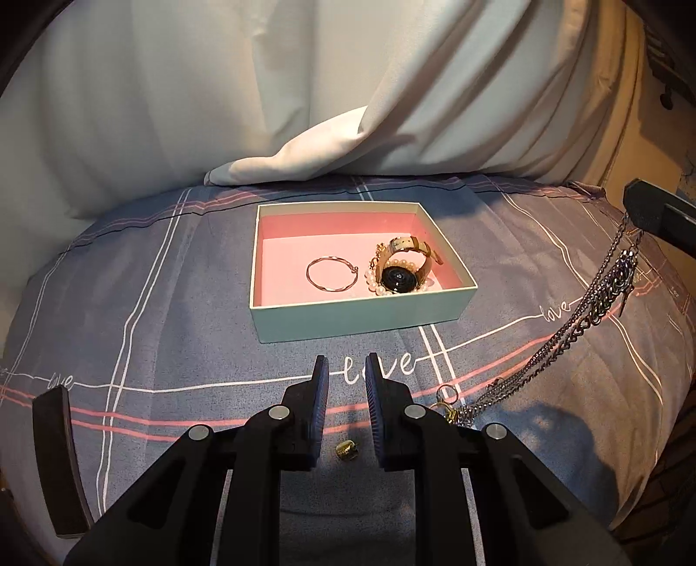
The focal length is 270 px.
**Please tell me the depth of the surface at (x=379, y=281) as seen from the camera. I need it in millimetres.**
274 millimetres

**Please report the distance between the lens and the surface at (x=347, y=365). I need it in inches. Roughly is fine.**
8 inches

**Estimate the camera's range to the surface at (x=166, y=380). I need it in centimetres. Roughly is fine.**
19 centimetres

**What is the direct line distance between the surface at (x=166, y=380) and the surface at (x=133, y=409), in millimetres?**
46 millimetres

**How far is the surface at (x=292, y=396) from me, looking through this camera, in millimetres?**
94 millimetres

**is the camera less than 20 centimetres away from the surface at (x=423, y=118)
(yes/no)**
no

